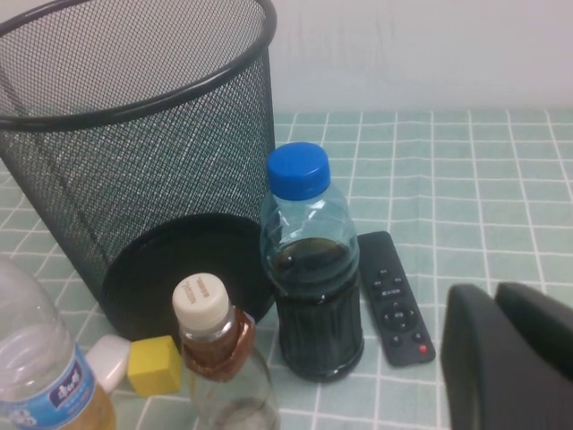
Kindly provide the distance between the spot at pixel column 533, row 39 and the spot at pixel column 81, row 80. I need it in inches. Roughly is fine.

approx 22 inches

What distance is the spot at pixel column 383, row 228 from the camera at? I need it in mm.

About 644 millimeters.

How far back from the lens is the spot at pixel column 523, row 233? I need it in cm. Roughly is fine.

Maybe 61 centimeters.

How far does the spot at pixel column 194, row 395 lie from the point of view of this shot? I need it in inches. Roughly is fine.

The depth is 15 inches.

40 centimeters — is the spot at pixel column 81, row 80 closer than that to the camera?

no

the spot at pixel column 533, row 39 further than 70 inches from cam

no

